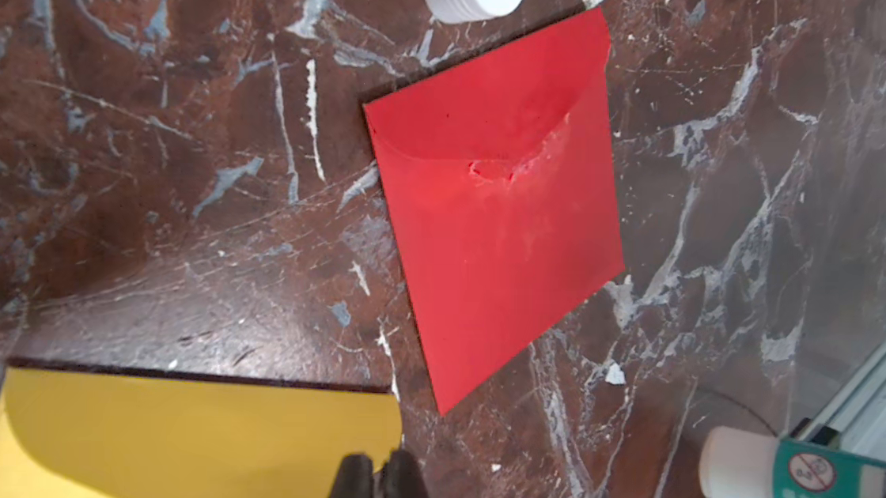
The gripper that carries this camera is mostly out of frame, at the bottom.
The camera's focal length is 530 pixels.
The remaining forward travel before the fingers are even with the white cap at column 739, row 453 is 1.6 inches.
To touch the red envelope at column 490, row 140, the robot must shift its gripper 1.5 inches right, 0.7 inches up and 4.0 inches forward.
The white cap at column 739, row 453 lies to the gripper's right.
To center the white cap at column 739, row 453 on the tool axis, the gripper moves 4.1 inches right and 1.9 inches down.
